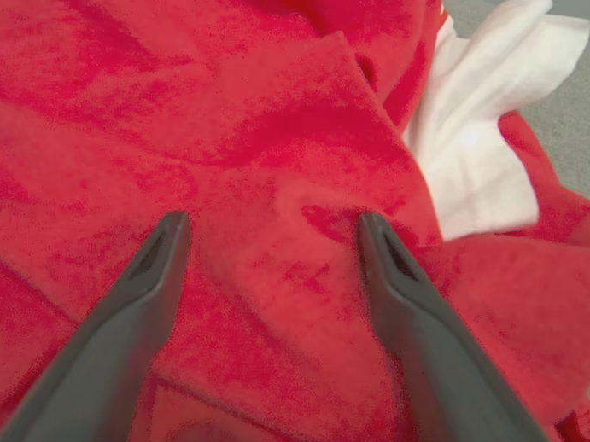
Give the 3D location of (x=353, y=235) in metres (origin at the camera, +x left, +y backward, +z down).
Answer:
(-0.015, -0.111, 0.004)

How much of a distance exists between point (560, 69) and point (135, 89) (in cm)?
14.5

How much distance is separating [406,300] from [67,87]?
0.111 metres

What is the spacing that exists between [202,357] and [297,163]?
0.059 meters

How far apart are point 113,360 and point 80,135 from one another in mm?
73

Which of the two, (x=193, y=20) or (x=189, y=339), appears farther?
(x=193, y=20)

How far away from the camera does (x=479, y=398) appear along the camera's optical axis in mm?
66

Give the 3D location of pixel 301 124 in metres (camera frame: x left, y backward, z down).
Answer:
(-0.002, -0.119, -0.028)

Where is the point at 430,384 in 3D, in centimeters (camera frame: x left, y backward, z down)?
(-2.2, -7.0, 2.7)

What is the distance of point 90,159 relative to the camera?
4.35 inches

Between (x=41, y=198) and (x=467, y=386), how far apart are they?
0.351 feet

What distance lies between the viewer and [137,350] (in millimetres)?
73

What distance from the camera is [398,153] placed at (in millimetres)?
120

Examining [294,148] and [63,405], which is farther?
[294,148]

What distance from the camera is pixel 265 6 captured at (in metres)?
0.135

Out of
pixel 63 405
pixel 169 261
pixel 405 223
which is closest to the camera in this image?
pixel 63 405

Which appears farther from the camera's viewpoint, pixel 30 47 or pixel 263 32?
pixel 263 32

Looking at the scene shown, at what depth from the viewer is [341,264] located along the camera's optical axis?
0.337 feet

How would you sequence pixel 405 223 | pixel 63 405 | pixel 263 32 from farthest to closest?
pixel 263 32 → pixel 405 223 → pixel 63 405

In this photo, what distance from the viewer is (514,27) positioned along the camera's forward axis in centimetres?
15.0

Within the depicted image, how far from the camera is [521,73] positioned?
148mm

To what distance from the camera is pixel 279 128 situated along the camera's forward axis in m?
0.119

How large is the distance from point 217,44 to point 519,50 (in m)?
0.107
